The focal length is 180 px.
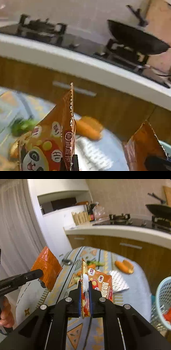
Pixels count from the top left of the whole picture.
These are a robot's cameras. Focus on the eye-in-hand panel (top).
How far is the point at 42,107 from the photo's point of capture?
0.42 m

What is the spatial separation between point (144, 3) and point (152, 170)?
106.3cm

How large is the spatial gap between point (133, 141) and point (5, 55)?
1.513ft

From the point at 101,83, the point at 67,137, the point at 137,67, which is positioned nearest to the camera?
the point at 67,137

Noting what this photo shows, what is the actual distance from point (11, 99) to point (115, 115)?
363mm

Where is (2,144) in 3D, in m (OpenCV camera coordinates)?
(-0.148, 0.101, 0.275)

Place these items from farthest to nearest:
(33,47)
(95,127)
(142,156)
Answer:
(33,47) → (95,127) → (142,156)

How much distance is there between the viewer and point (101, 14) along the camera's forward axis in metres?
1.01

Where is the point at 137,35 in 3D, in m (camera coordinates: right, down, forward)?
(0.209, -0.205, 0.663)

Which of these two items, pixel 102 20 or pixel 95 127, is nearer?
pixel 95 127

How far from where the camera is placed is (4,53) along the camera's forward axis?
1.626ft

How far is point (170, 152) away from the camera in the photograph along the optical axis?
1.898 ft

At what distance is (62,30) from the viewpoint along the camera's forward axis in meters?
0.78

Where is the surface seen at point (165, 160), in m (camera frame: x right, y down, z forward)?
(0.083, 0.072, 0.153)

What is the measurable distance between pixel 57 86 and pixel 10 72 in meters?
0.16

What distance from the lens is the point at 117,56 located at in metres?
0.76

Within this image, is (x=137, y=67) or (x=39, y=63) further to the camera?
(x=137, y=67)

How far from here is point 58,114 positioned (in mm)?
127

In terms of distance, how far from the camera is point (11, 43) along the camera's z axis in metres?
0.49

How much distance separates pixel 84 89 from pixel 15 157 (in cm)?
35.1

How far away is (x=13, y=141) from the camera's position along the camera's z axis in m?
0.29

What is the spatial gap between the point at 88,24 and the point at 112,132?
677 millimetres
